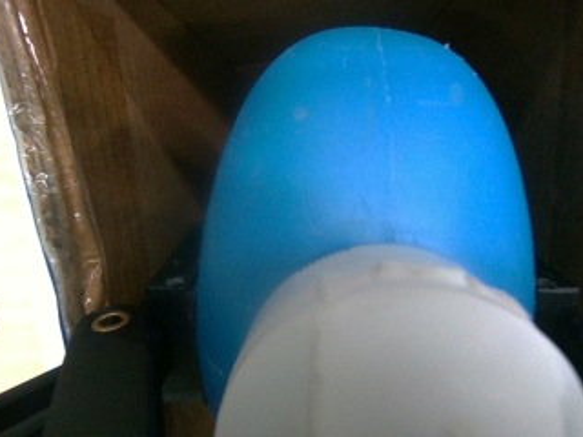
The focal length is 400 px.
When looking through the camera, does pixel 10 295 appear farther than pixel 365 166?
Yes

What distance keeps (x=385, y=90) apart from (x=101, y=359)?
7.2 centimetres

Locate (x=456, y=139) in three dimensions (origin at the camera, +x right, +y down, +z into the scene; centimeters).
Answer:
(3.2, -1.5, 7.6)

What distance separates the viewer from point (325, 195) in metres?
0.073

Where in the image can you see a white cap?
[403,352]

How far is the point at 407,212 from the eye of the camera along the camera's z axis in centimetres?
7.2

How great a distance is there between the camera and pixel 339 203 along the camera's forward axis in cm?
7.2

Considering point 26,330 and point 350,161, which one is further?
point 26,330

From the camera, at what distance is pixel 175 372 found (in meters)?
0.087

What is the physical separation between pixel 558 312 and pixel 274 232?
0.064 meters

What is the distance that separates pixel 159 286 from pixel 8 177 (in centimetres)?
22.0

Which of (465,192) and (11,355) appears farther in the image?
(11,355)

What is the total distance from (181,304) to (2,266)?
23.9 centimetres

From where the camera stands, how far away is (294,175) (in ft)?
0.244

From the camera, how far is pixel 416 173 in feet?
0.241

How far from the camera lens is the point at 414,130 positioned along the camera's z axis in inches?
2.94

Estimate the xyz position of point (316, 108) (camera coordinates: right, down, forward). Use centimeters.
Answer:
(0.5, -2.1, 7.7)

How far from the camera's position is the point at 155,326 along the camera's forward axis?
0.082 meters

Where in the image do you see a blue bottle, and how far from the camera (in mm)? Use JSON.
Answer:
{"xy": [372, 173], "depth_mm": 73}
